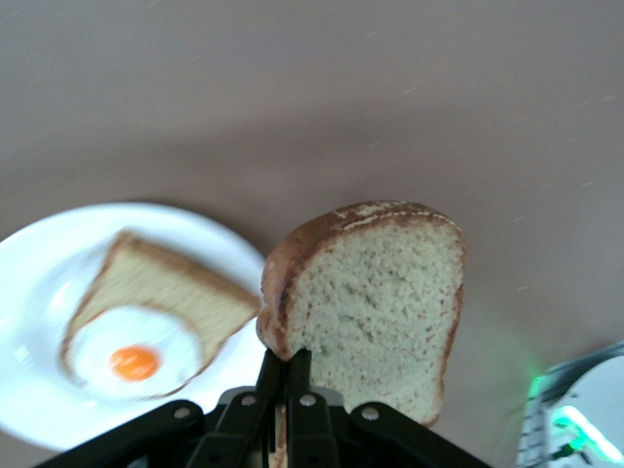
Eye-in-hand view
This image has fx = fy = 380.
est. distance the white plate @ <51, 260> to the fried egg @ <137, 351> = 8.6 cm
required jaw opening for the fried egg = 9.5 cm
